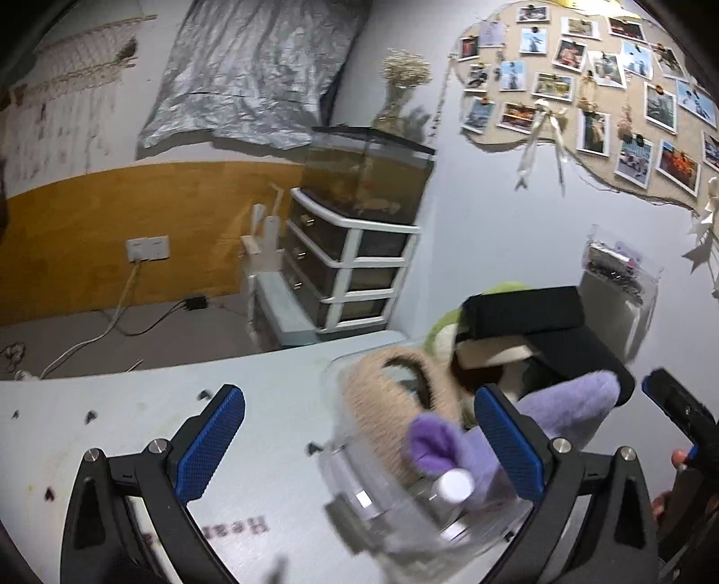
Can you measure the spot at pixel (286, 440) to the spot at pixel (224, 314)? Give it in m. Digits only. 0.678
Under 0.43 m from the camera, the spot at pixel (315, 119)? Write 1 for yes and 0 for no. 0
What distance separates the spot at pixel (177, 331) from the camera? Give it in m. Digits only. 0.804
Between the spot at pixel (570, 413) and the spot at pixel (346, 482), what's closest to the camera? spot at pixel (570, 413)
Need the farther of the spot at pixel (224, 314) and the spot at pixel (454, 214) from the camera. spot at pixel (224, 314)
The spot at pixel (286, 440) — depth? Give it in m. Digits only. 0.418
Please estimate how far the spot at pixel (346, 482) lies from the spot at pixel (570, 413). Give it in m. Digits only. 0.210
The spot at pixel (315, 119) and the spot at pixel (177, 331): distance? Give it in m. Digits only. 0.886
